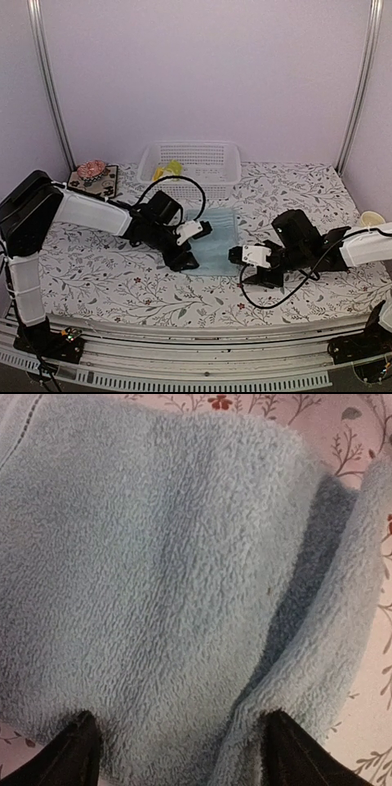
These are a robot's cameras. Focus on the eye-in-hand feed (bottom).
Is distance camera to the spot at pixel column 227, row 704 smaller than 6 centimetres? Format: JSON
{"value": false}
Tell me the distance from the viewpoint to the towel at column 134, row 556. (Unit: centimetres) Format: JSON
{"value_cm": 10.1}
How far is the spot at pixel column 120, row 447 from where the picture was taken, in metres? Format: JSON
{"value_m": 0.107}
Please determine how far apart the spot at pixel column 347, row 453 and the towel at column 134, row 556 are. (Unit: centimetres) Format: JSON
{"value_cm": 13.7}
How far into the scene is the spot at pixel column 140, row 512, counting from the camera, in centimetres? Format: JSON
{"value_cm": 10.4}
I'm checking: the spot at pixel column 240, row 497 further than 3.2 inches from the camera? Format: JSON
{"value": true}
